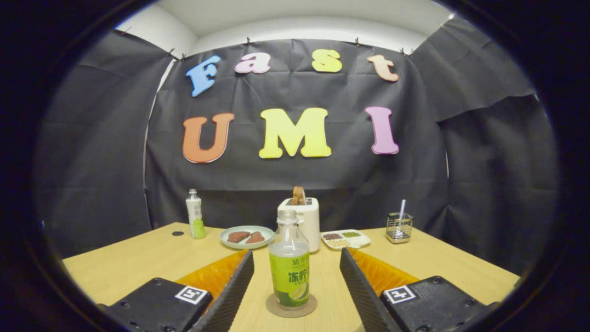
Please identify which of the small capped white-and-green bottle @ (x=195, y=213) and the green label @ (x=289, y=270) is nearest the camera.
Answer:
green label
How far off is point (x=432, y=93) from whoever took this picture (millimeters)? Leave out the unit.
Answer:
771
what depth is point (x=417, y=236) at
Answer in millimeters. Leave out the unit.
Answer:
503
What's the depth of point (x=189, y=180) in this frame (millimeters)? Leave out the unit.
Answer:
772
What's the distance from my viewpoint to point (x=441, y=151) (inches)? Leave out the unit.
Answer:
30.7
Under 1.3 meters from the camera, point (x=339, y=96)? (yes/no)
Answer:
Yes.
